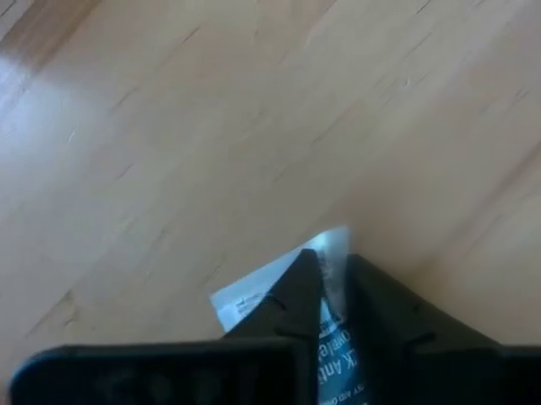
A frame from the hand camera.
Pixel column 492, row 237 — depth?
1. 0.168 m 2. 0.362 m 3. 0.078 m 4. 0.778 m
3.
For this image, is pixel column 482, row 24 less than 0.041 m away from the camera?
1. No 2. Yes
1.
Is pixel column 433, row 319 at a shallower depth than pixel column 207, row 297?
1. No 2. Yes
2.
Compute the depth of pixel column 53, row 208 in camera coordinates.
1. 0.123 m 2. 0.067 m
1.
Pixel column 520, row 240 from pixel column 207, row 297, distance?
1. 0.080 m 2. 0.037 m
1.
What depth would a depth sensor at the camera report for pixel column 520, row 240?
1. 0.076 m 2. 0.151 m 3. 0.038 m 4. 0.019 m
1.
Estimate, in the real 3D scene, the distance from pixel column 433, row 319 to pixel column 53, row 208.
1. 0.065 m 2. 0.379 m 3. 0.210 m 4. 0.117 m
4.
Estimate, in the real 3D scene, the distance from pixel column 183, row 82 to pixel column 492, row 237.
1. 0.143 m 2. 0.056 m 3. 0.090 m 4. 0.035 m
3.
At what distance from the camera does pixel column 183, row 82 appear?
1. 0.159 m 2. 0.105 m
2.
